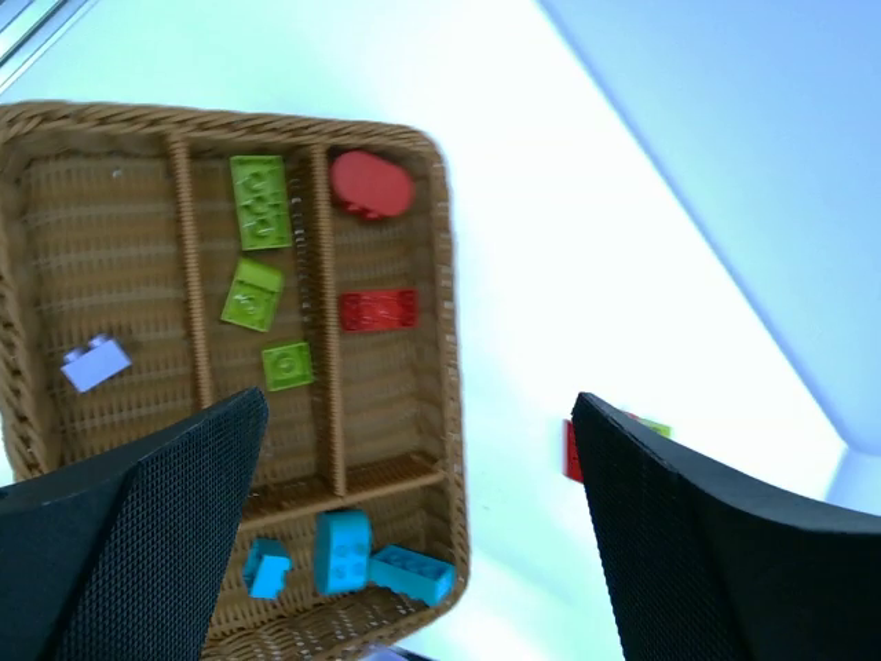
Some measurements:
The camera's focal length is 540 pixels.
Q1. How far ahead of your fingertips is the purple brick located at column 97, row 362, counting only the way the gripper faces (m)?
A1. 0.112

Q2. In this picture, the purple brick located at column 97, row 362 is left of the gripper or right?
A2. left

